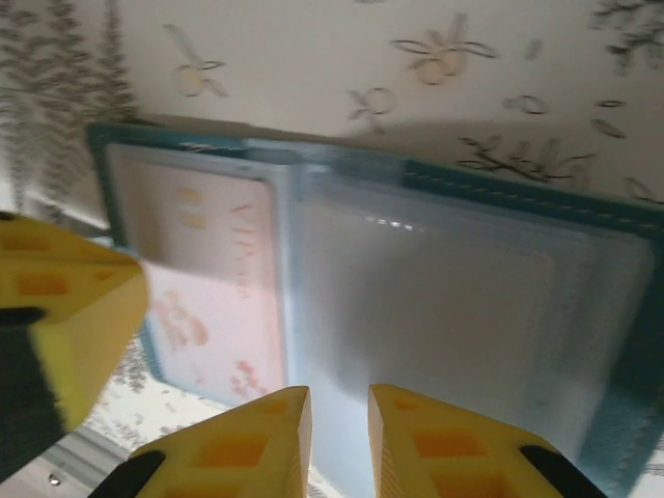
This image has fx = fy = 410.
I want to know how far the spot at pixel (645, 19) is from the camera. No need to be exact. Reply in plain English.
I'd say 7 cm.
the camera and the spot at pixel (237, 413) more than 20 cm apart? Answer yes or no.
No
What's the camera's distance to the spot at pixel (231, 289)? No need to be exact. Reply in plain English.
12 cm from the camera.
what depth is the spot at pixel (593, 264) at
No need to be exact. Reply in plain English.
The depth is 8 cm.
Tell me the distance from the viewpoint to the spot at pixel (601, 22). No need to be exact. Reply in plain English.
The depth is 7 cm.
